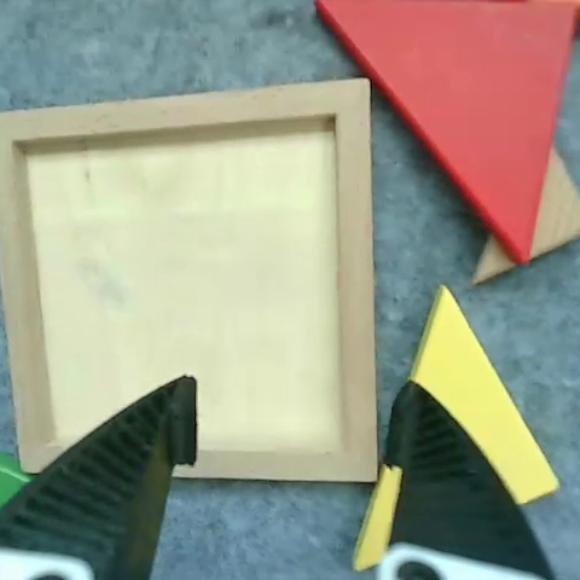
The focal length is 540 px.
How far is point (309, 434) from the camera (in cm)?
17.5
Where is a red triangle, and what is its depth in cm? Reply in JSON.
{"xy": [471, 71], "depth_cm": 15.1}
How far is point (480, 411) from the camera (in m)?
0.162
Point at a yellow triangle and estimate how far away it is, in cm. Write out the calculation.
Position in the image: (454, 371)
Edge pixels: (426, 327), (525, 501)
Size in the image = √((525 − 426)² + (501 − 327)²) = 200 px
Actual size ≈ 5.9 cm
Depth = focal length × actual size ÷ size in the image = 540 × 5.9 ÷ 200 = 15.9 cm
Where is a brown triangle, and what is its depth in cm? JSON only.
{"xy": [564, 218], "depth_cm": 14.9}
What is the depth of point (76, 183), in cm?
18.0
